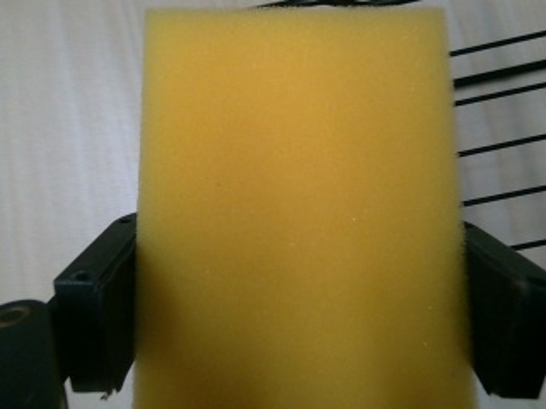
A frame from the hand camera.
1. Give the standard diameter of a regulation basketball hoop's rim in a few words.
18 inches (about 46 cm)
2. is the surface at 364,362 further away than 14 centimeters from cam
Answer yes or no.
no
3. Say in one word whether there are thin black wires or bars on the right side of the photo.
Yes
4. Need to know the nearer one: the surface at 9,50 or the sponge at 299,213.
the sponge at 299,213
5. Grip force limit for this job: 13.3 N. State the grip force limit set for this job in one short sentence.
The grip force limit is 13.3 N.
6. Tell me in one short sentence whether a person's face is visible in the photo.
No, there is no face in the photo.
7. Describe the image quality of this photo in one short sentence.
The picture is somewhat soft and grainy, with dim lighting.
